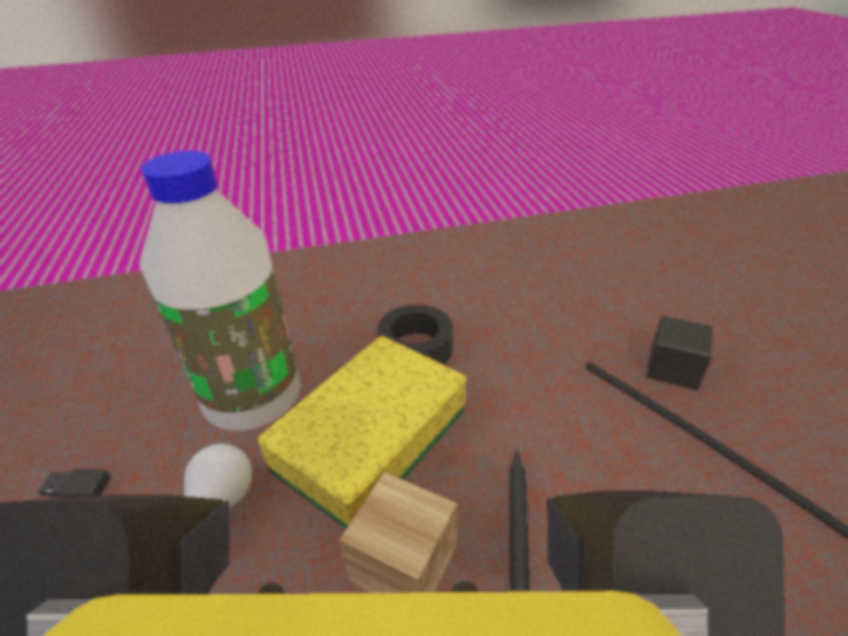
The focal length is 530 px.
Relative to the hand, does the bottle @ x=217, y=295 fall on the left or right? Left
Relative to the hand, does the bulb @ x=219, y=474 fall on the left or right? Left
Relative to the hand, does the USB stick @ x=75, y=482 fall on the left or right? Left
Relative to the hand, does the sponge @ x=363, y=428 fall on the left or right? Left
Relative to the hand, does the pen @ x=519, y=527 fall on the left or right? Right
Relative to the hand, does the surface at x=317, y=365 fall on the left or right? Left
